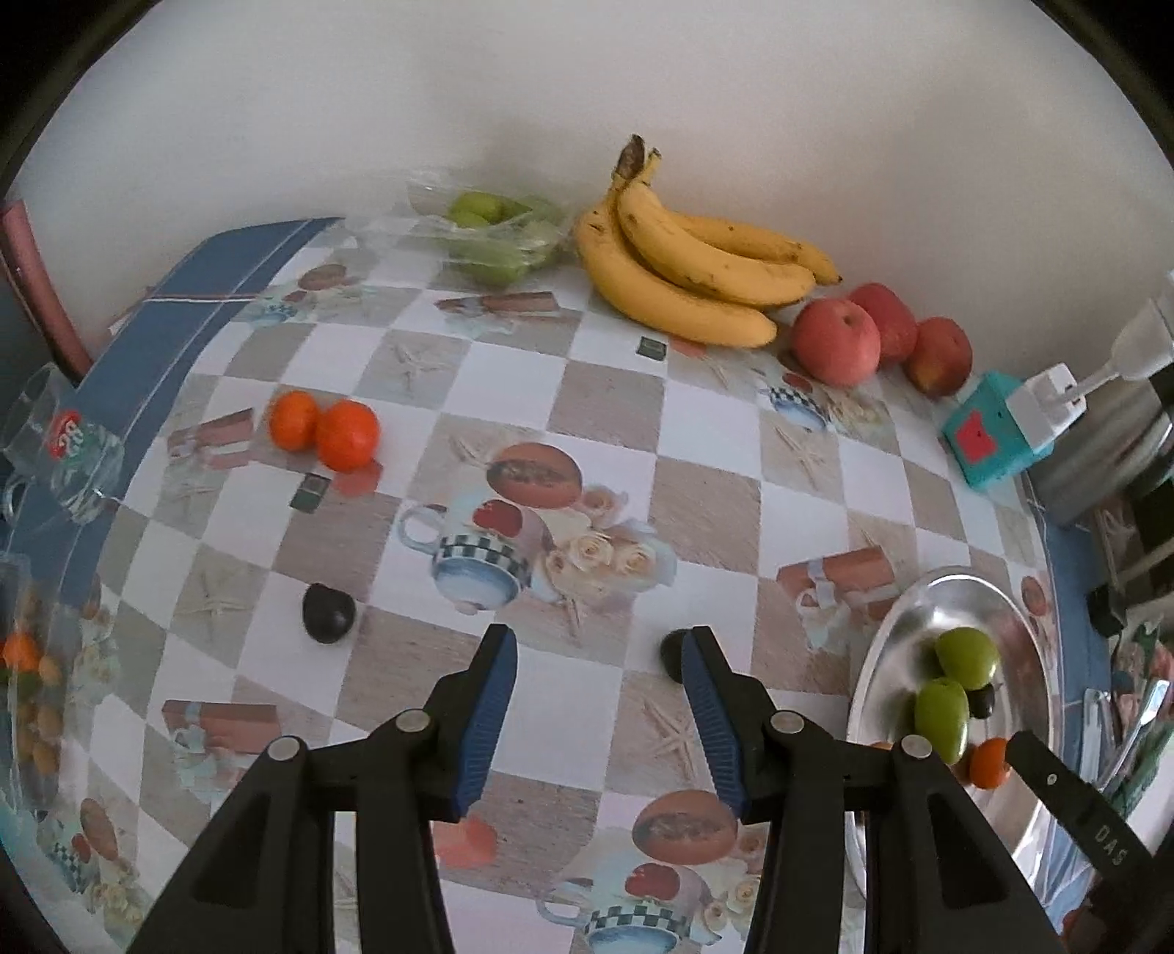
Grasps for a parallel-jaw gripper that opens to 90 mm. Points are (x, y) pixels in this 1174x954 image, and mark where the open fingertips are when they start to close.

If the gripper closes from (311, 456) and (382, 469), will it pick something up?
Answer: Yes

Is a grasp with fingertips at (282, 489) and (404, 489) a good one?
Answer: No

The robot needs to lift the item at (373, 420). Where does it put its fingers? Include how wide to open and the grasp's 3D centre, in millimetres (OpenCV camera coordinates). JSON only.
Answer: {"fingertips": [[310, 476], [396, 420]], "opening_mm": 61, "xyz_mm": [-139, -40, 231]}

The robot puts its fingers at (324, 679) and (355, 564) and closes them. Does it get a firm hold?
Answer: Yes

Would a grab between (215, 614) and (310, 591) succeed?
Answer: No

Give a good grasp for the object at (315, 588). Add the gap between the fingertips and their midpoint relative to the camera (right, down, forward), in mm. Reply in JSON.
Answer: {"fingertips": [[313, 663], [356, 575]], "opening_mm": 51, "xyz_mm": [-129, 50, 192]}

